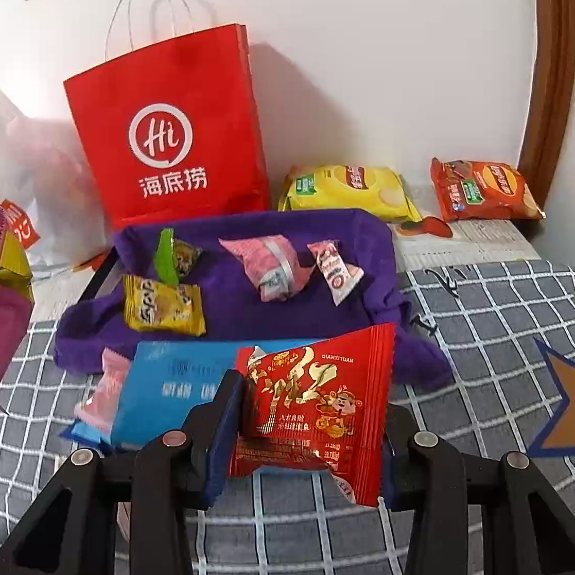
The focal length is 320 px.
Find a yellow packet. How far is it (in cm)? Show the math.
Position in the image: (163, 308)
Edge pixels: (162, 331), (166, 282)
Apparent span = √((166 - 162)² + (331 - 282)²) = 49 px
Real span ≈ 4.6 cm
Distance = focal length × real span / apparent span = 320 × 4.6 / 49 = 30.0 cm
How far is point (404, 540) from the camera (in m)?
0.160
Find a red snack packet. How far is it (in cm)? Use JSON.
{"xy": [320, 406], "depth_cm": 8.8}
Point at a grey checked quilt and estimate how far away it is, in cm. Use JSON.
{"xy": [500, 339], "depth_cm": 26.4}
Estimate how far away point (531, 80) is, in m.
0.331
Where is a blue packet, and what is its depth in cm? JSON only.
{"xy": [176, 390], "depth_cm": 19.1}
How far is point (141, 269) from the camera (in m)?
0.363
